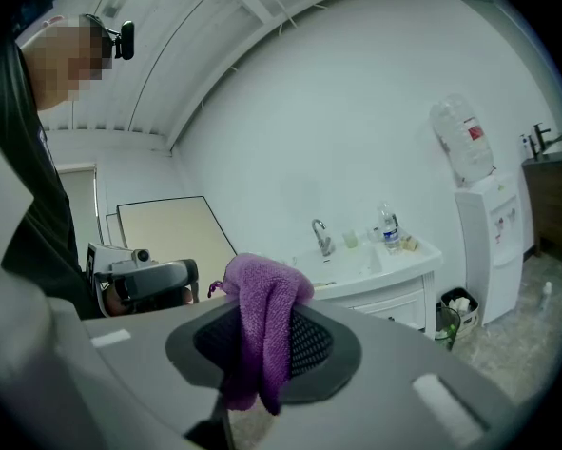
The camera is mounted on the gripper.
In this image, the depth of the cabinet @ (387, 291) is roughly 465 mm.
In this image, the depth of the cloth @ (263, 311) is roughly 82 mm.
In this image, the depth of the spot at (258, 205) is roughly 1190 mm.
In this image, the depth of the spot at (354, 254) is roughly 842 mm.
